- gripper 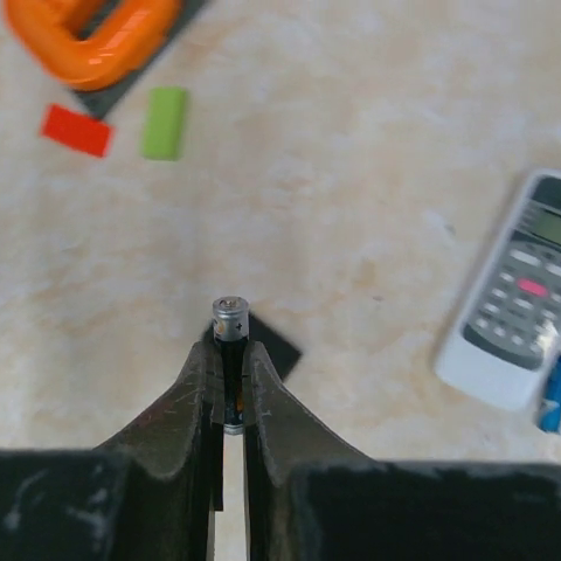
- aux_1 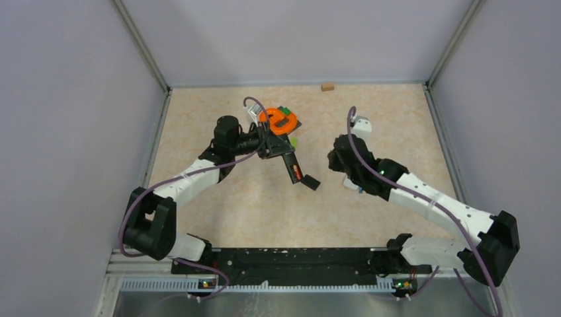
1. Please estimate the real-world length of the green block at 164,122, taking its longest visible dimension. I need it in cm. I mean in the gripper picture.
5.3 cm
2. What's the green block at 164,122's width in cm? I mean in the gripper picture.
2.9 cm
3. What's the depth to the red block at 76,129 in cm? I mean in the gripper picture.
37.3 cm
